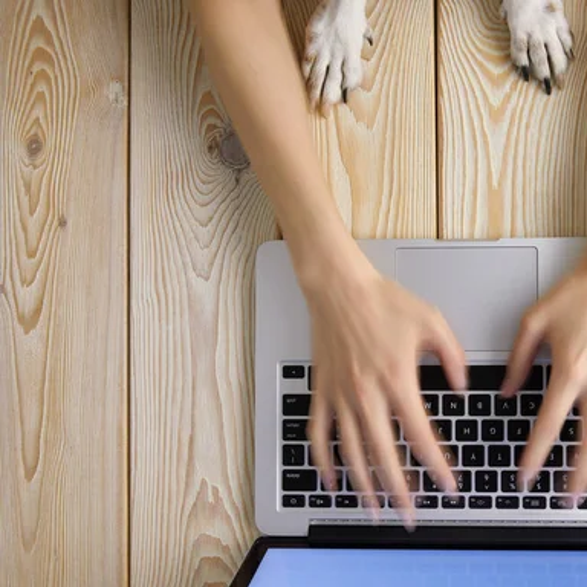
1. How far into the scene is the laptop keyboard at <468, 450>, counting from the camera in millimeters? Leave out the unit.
877
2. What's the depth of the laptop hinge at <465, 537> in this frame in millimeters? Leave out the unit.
875
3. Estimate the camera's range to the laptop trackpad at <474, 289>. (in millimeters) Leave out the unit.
886
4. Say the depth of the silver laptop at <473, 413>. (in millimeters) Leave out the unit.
876
